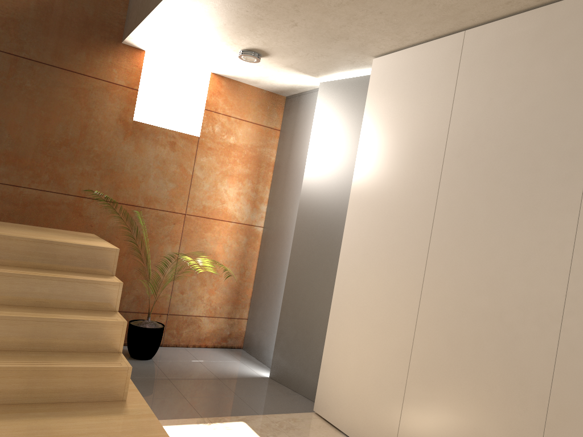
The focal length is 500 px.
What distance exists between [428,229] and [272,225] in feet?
7.26

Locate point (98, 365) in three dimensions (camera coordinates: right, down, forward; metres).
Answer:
(-1.00, 0.76, 2.61)

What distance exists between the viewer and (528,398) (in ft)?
7.18

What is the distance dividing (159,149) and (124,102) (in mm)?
479

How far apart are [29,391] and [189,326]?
7.43 feet

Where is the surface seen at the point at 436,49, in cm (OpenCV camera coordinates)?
(86, -100, 300)

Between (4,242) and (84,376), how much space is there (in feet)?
3.36

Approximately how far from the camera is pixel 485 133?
260cm

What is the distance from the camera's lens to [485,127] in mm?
2606

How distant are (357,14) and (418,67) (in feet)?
1.69

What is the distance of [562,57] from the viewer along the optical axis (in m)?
2.30

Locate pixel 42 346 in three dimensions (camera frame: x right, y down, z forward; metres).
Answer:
(-1.32, 0.68, 2.67)

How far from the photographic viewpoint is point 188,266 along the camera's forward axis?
182 inches

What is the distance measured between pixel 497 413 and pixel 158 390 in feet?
7.27

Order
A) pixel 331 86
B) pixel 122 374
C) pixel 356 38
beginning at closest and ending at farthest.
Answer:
pixel 122 374 < pixel 356 38 < pixel 331 86

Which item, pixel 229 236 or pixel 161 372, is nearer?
pixel 161 372

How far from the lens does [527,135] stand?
239 centimetres

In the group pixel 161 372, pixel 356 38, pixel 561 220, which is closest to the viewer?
pixel 561 220

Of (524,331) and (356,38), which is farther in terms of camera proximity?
(356,38)

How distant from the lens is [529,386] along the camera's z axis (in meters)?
2.19

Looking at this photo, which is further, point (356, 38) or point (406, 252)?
point (356, 38)

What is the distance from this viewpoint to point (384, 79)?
3.37 meters

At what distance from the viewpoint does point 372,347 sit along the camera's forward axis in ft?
10.1
